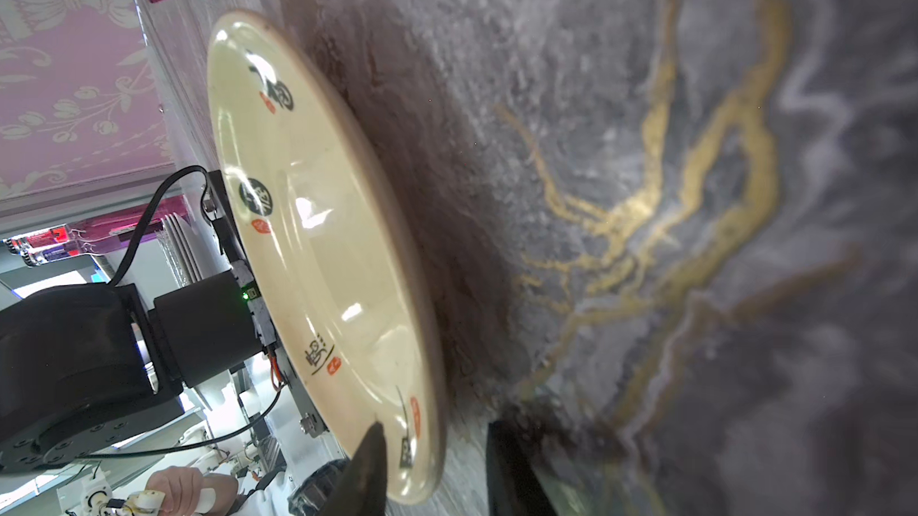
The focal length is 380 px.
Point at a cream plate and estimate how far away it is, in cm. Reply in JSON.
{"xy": [318, 217], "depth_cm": 14.2}
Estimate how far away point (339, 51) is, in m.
0.10
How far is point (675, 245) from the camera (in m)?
0.05
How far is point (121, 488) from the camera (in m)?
0.80
